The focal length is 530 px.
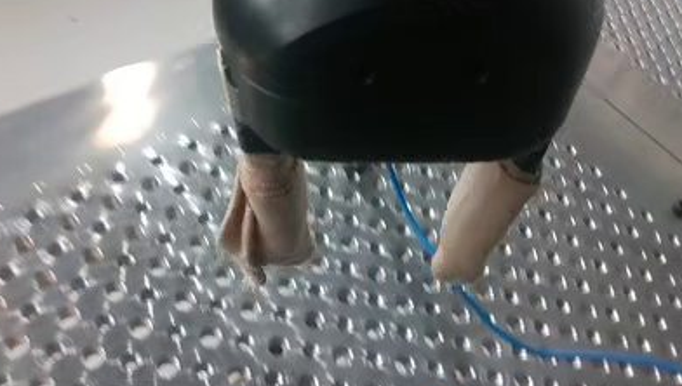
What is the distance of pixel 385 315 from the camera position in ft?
0.79

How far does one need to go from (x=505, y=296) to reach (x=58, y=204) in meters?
0.22

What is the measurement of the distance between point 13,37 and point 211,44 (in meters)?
0.10

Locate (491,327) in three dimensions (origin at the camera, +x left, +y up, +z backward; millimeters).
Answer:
(-72, -65, -250)

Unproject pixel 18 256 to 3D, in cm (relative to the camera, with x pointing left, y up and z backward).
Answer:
(13.3, -2.6, -22.0)

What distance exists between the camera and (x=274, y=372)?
0.708 ft

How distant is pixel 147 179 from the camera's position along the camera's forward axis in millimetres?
255

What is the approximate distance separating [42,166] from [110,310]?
0.262 feet

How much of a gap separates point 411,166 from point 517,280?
0.09 metres

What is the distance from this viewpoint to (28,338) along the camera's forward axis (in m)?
0.20

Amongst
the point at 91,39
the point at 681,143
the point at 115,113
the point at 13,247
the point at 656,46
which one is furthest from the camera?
the point at 656,46

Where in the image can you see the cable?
[533, 348]

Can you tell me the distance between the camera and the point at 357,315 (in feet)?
0.78

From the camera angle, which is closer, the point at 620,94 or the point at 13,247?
the point at 13,247

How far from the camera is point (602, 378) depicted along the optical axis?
248mm

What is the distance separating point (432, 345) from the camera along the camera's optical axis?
0.24 metres

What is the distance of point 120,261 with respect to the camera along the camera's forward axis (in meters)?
0.23

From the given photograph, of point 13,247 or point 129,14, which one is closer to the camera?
point 13,247
